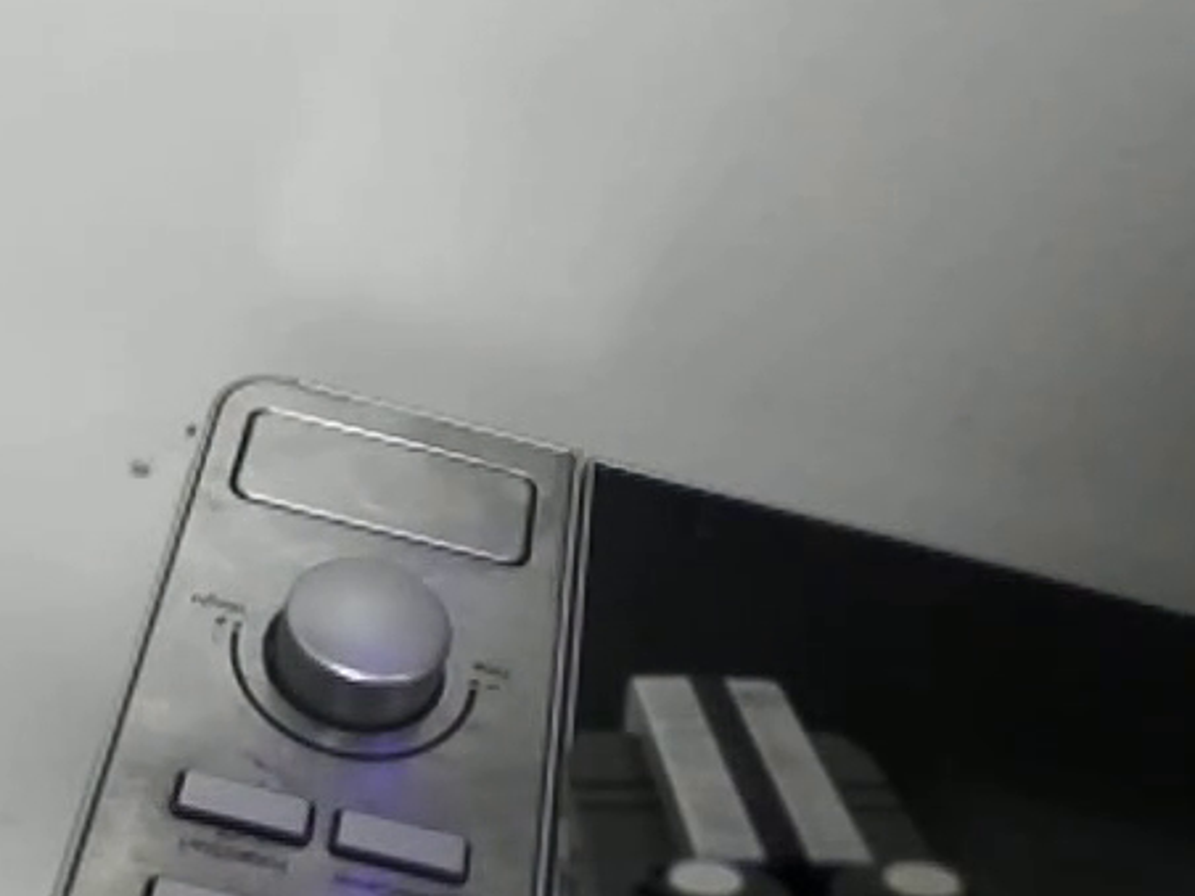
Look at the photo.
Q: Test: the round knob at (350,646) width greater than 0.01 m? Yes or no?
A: yes
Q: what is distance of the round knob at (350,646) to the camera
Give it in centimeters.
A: 31.5 cm
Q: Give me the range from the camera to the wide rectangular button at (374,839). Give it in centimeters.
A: 29.9 cm
